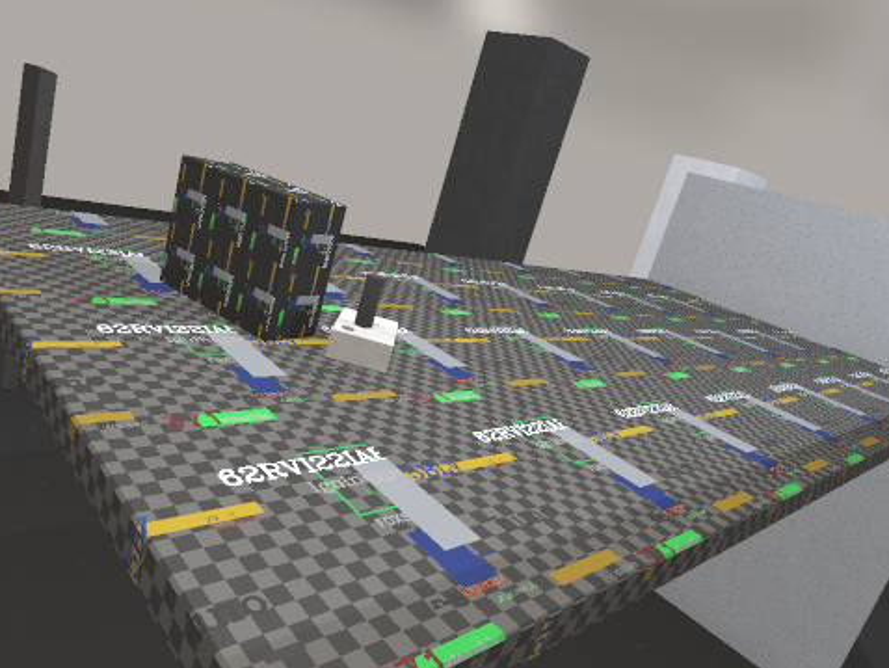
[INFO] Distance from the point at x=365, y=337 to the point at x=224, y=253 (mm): 160
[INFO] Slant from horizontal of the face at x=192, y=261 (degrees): 90
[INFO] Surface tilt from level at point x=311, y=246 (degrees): 90
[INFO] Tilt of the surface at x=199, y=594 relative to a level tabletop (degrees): 0
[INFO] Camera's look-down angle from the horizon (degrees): 15
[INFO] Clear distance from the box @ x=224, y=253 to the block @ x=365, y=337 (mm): 19
